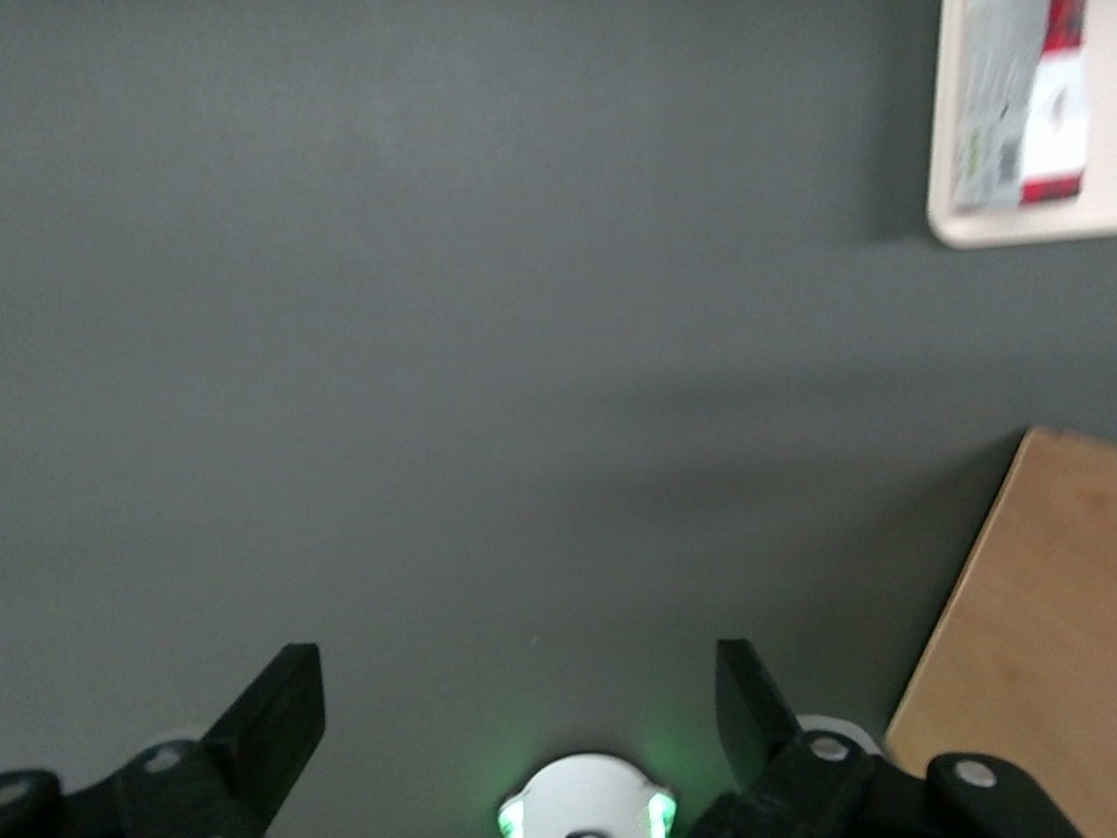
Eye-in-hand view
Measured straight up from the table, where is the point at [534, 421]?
approx. 0.0 cm
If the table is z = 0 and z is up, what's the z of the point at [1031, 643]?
approx. 11.7 cm
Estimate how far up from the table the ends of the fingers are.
approx. 43.8 cm
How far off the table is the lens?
approx. 57.8 cm
